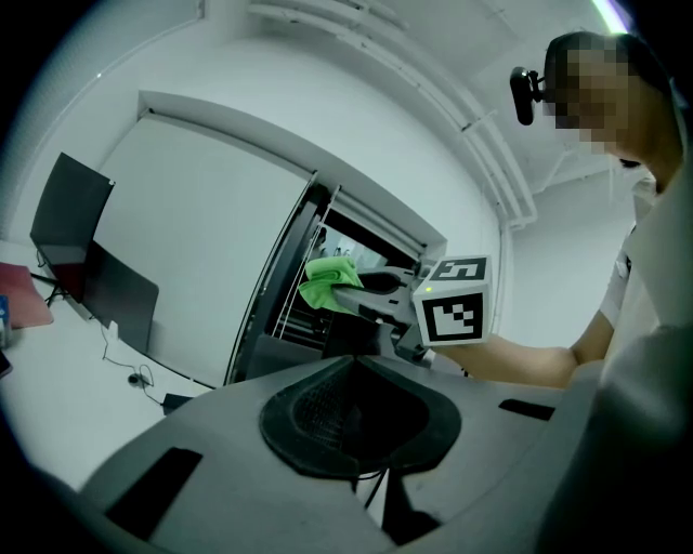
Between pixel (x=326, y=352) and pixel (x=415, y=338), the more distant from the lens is pixel (x=326, y=352).
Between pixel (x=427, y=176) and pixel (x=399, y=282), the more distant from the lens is pixel (x=427, y=176).
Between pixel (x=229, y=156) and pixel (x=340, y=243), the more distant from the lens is pixel (x=340, y=243).
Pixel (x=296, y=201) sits 72.2 centimeters from the camera.
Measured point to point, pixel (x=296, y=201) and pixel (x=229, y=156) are 42.2 centimeters apart.
